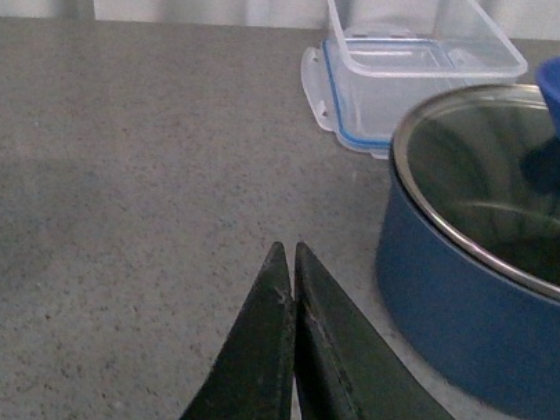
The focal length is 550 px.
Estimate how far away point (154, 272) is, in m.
0.323
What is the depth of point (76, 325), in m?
0.292
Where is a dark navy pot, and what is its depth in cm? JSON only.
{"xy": [559, 348], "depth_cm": 21.5}
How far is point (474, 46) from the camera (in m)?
0.482
